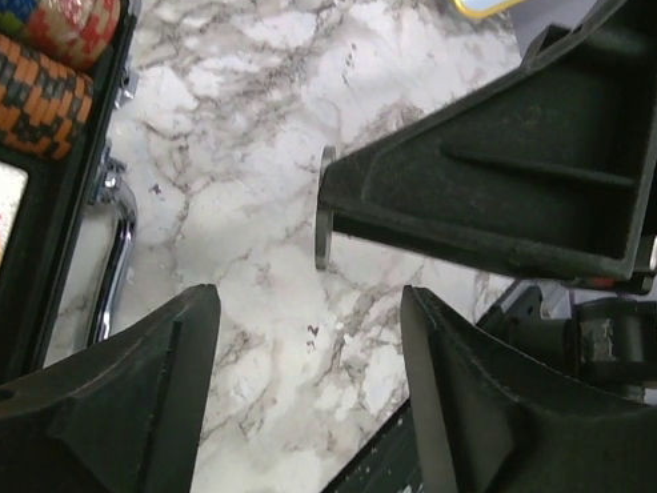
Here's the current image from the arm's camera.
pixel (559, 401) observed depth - 6.8 centimeters
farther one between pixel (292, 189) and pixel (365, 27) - pixel (365, 27)
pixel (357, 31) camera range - 42.7 centimeters
